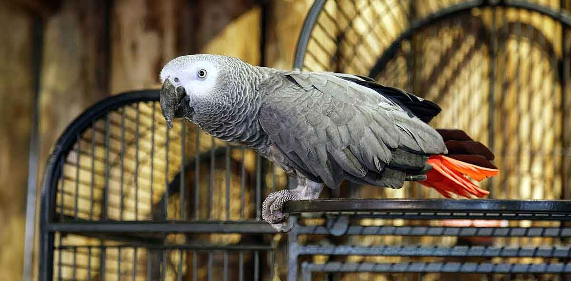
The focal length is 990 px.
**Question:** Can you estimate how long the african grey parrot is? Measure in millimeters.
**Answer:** 320 mm.

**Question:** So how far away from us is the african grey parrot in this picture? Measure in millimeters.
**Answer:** 916 mm.

